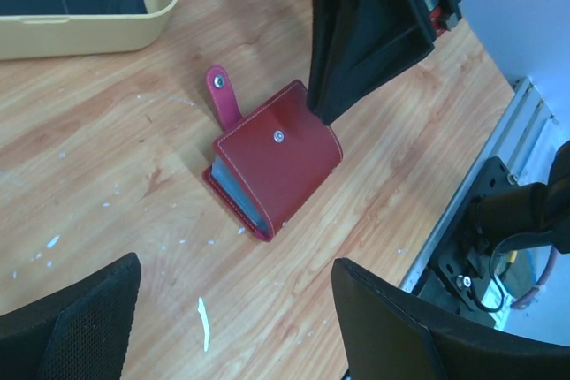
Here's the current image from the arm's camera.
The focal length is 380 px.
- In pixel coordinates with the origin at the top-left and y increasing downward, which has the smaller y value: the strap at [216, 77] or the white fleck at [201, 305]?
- the strap
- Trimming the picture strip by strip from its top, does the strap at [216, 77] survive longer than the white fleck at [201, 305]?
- no
